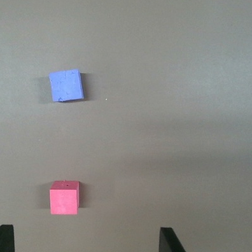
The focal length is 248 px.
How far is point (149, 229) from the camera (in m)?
0.626
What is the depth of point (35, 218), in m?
0.618
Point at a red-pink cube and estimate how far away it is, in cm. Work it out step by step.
Pixel: (63, 197)
Endpoints: (64, 181), (64, 214)
Size in pixels = 214 − 181 = 33 px
True size ≈ 7.8 cm
Distance = focal length × true size / size in pixels = 248 × 7.8 / 33 = 58.6 cm
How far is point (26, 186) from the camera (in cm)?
60.3
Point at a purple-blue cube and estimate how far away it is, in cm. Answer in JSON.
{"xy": [67, 86], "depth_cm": 50.3}
